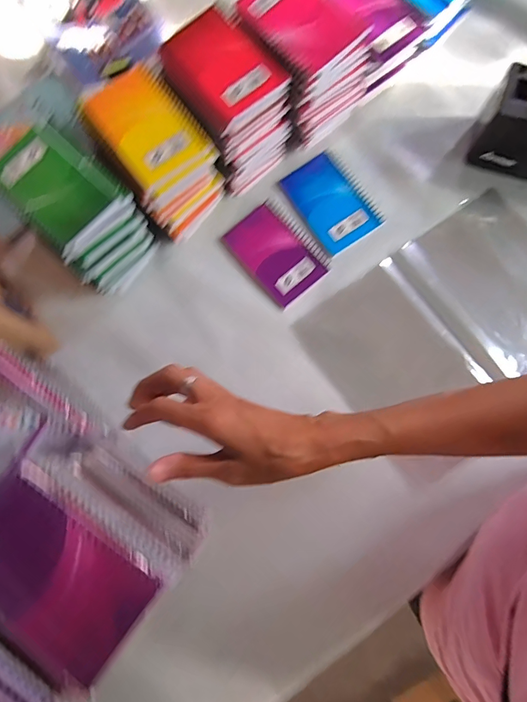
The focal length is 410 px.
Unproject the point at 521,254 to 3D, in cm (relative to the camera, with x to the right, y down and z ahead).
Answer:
(33.6, -12.5, 53.4)

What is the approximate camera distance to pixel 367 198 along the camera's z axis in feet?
1.803

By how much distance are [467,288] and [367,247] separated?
14.0cm

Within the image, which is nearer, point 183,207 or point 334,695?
point 183,207

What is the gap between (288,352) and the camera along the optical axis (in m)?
0.517

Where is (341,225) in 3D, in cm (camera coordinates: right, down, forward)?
(10.4, -16.6, 54.7)

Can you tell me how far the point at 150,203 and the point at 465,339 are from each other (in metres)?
0.417

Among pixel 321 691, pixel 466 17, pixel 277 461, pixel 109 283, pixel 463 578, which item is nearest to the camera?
pixel 277 461

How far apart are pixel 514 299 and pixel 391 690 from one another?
1.223 meters

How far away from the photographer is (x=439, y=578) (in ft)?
1.529

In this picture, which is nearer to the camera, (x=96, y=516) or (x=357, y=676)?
(x=96, y=516)

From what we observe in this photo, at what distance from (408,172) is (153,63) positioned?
13.52 inches

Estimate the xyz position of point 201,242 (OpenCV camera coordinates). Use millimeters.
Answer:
(-83, -146, 555)

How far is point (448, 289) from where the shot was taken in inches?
20.74

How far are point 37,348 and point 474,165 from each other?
60.5cm

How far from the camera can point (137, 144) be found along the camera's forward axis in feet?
1.479

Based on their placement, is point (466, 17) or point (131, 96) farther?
point (466, 17)

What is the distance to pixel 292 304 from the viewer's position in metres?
0.529

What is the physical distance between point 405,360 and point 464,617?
10.97 inches

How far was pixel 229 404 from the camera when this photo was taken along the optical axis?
29.1 cm

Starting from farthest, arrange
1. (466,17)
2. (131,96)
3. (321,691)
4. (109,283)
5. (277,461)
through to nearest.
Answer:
(321,691)
(466,17)
(109,283)
(131,96)
(277,461)

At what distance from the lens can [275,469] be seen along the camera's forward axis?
0.912ft

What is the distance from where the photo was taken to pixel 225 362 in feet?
1.707
